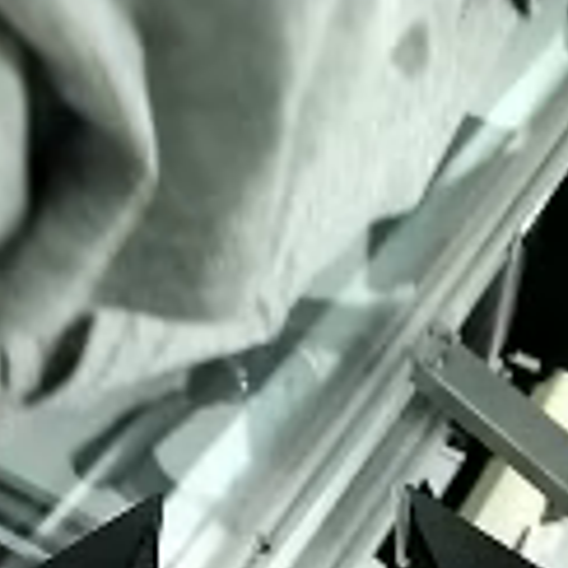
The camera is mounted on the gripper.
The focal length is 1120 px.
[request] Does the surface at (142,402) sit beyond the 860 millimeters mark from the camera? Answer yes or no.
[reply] No
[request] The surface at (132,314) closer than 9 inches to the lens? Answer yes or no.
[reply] No
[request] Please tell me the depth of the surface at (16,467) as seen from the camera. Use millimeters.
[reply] 328 millimeters
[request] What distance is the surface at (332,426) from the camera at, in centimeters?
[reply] 53.3 centimeters
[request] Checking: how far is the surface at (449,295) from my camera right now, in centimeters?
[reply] 60.0 centimeters
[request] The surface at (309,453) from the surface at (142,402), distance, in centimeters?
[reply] 15.9 centimeters
